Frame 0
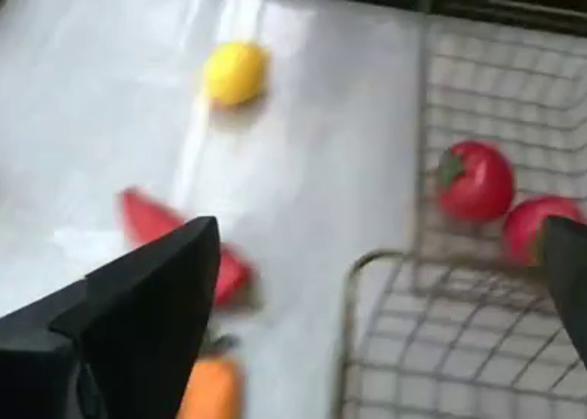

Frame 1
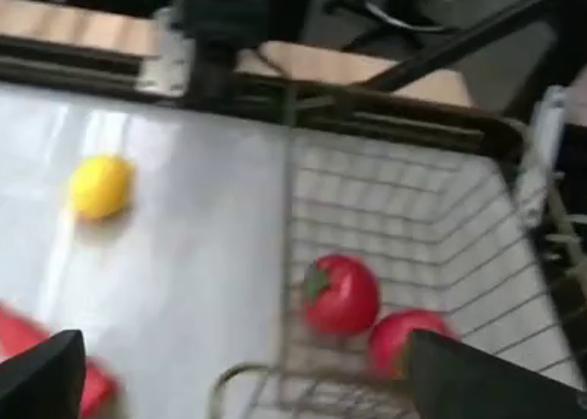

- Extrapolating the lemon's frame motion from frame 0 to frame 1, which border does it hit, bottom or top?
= bottom
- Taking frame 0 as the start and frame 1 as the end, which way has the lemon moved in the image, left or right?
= left
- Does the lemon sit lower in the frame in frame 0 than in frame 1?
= no
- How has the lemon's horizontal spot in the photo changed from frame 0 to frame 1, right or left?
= left
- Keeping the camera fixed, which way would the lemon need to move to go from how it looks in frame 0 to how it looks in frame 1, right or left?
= left
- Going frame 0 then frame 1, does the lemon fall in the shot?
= yes
